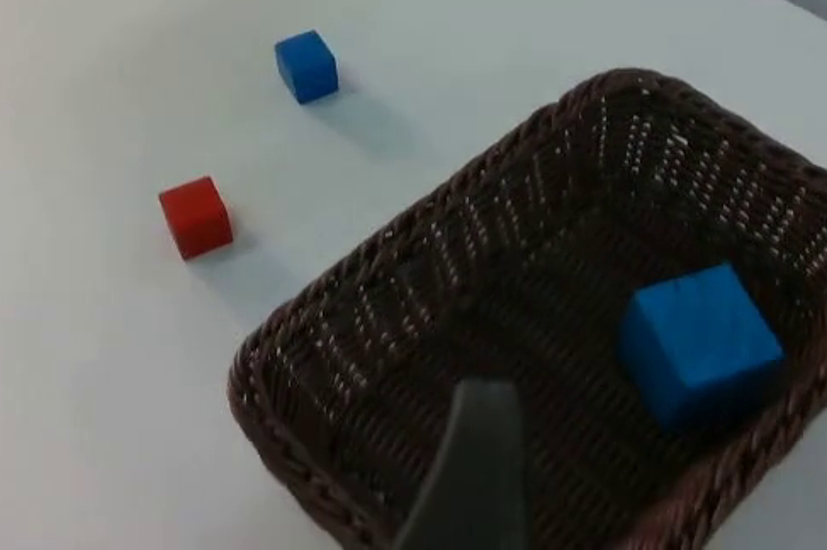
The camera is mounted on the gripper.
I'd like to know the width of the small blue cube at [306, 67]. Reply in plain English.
I'd put it at 33 millimeters.

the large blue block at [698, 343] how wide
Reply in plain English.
69 millimeters

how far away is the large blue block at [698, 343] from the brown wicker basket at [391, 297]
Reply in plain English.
141 millimeters or so.

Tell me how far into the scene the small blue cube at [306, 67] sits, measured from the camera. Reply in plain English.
621 millimeters, roughly.

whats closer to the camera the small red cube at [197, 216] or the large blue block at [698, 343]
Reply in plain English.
Looks like the large blue block.

